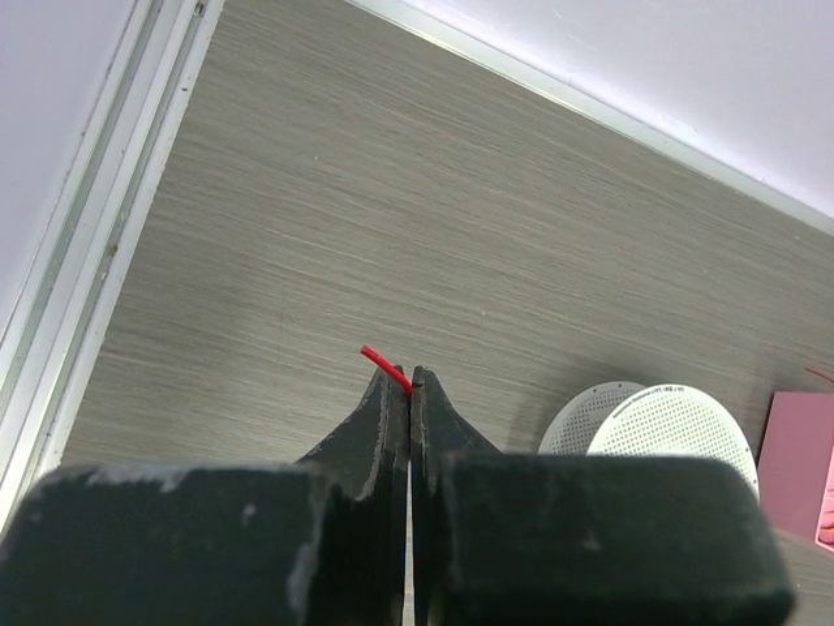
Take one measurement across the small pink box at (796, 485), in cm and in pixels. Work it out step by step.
Real size: about 14.5 cm
Edge pixels: (796, 393), (796, 535)
Apparent size = 535 - 393 = 142 px
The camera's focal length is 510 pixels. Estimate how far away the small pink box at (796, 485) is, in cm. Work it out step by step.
Distance from the camera = focal length * real size / apparent size = 510 * 14.5 / 142 = 52.1 cm
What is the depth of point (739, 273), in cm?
57.0
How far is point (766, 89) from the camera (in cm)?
47.5
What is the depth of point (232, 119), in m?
0.402
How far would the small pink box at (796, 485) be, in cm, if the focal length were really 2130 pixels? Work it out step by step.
Distance from the camera = focal length * real size / apparent size = 2130 * 14.5 / 142 = 217.5 cm
